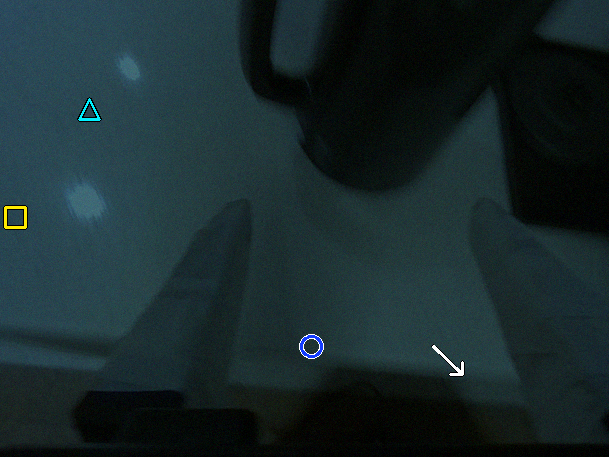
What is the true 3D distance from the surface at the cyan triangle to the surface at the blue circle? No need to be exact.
28 cm
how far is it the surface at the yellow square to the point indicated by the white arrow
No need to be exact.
37 cm
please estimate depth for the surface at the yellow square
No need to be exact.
32 cm
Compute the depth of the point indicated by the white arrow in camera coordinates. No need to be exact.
33 cm
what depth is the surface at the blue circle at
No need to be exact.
32 cm
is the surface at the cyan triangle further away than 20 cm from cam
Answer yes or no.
Yes
